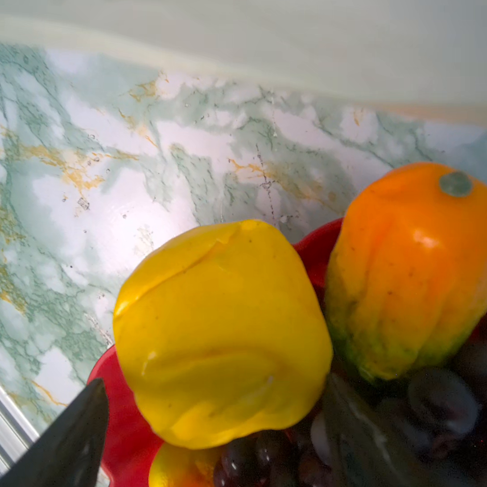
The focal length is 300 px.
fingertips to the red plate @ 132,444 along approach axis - 4 centimetres.
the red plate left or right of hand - Left.
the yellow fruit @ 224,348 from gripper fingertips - 2 centimetres.
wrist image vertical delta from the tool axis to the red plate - Down by 10 centimetres.
